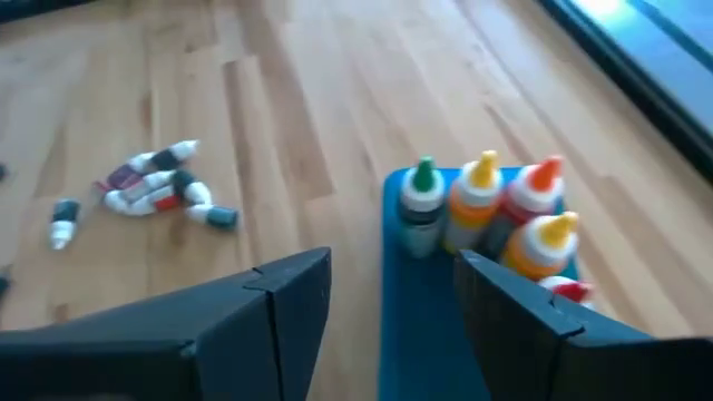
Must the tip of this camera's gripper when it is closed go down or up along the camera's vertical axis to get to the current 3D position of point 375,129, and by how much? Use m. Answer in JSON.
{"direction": "up", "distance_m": 0.096}

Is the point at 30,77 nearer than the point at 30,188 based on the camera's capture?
No

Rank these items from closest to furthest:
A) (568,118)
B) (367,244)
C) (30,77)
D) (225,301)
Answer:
(225,301) < (367,244) < (568,118) < (30,77)

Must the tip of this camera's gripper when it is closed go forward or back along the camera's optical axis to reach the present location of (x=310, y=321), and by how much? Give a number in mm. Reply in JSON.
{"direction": "back", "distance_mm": 28}

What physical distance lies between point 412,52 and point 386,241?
0.251 m

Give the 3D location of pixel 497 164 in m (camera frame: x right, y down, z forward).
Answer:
(0.132, -0.037, 0.356)

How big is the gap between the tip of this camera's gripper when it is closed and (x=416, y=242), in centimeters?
17.6

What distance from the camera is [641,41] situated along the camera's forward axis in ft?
1.324

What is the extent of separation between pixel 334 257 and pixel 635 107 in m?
0.347

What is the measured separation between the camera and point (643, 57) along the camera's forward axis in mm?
386

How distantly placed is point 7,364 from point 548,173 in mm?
236

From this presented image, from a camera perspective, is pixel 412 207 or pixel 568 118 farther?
pixel 568 118

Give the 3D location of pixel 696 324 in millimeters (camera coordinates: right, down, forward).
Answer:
(256, 94, 275)

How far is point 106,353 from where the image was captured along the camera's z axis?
35 millimetres

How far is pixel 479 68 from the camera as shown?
41.9 centimetres

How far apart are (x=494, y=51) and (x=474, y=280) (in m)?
0.416

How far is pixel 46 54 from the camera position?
1.609 ft

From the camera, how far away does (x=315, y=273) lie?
3.51 inches

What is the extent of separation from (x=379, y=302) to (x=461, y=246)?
0.082m

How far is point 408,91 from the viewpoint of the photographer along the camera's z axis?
0.410 metres

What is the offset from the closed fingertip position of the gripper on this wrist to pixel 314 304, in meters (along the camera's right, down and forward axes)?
(-0.022, 0.006, -0.025)

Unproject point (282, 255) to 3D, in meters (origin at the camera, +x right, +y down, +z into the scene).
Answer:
(-0.073, 0.049, 0.327)

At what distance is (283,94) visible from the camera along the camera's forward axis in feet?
1.387

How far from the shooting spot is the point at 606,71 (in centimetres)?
39.7

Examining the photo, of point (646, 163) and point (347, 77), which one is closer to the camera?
point (646, 163)

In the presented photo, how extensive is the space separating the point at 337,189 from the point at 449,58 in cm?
21.9

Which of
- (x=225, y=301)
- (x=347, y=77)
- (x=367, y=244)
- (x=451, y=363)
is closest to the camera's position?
(x=225, y=301)
